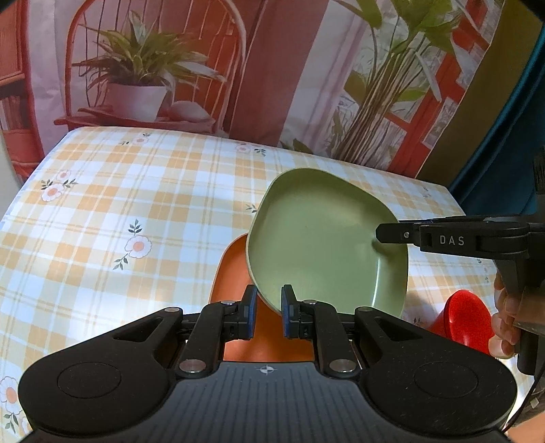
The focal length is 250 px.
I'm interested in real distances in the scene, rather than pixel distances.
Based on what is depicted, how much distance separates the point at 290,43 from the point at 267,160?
238 millimetres

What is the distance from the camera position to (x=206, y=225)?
30.7cm

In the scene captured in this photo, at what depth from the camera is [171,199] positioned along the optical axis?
1.049 feet

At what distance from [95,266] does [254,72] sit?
0.434m

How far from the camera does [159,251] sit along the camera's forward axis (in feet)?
0.871

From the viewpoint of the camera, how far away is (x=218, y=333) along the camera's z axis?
0.250ft

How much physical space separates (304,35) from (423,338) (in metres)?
0.501

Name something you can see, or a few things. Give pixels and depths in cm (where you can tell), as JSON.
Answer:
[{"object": "table", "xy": [136, 191], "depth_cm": 31.3}, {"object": "green plate", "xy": [320, 245], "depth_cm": 21.5}, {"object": "orange plate", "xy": [235, 273]}, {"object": "red bowl", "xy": [467, 320], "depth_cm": 26.5}]

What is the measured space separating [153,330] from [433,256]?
0.448 metres

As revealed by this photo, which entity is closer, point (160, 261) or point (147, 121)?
point (160, 261)

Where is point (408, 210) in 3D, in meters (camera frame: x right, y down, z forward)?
(0.280, -0.039, 0.452)

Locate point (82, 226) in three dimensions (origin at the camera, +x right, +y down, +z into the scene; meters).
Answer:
(-0.228, -0.004, 0.253)

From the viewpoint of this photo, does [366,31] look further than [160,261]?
Yes

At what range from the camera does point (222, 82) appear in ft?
1.455

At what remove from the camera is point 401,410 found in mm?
39

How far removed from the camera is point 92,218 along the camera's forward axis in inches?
10.43

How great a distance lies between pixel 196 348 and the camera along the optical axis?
0.219ft
